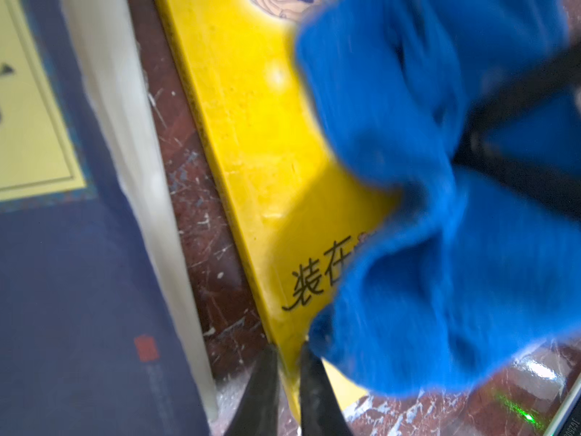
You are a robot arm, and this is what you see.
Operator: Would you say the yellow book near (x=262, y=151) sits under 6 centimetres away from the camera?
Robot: No.
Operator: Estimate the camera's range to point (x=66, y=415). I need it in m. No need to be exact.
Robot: 0.07 metres.
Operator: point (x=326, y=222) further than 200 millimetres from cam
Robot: No.
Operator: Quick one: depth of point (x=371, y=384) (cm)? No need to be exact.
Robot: 8 centimetres.
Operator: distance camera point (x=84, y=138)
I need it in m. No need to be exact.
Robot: 0.07 metres.
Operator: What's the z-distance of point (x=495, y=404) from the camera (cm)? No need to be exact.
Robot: 18 centimetres.
